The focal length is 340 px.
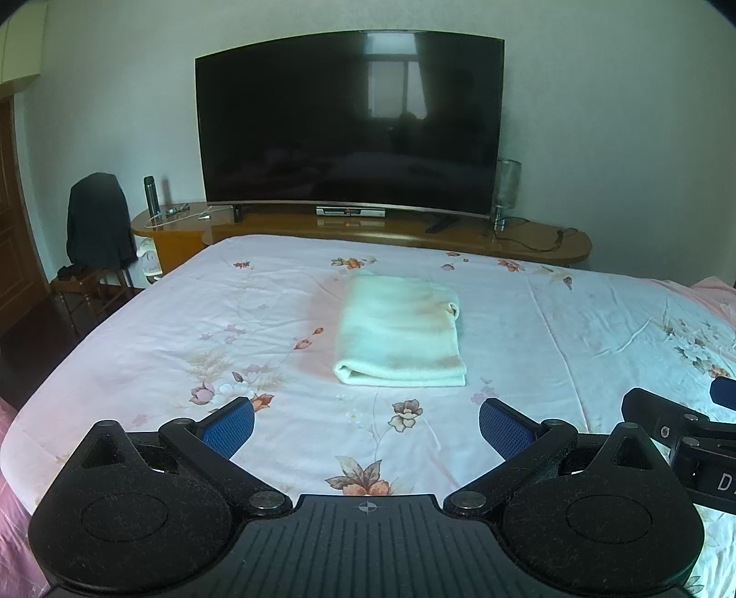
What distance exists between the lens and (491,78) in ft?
2.96

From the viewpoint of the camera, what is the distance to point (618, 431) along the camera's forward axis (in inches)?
3.12

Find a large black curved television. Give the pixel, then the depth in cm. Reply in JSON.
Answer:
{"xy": [350, 134], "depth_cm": 111.9}

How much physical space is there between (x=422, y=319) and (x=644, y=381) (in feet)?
1.37

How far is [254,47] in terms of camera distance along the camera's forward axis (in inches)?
37.33

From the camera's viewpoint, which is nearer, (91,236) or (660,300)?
(660,300)

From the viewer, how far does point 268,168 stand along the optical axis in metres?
1.24

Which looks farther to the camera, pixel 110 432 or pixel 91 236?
pixel 91 236

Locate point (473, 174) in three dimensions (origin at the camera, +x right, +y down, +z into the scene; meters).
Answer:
(0.374, -0.515, 1.115)

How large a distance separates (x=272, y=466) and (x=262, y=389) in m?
0.12

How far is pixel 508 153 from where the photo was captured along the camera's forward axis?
1.25 meters

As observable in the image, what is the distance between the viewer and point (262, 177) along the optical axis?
126.3 cm

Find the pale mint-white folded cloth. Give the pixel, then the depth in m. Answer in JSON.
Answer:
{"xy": [399, 334], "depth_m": 0.508}

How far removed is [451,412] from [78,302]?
256.9 cm

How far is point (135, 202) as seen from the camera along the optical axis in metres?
1.70

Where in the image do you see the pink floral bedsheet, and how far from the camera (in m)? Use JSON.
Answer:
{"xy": [184, 331], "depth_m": 0.529}

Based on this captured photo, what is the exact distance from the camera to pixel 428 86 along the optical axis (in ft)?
3.18

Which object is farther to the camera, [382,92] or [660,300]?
[382,92]

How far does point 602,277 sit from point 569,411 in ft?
1.86

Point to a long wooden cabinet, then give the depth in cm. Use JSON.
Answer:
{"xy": [529, 238], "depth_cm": 118.6}

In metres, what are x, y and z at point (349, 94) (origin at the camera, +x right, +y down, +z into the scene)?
(-0.065, -0.791, 1.030)
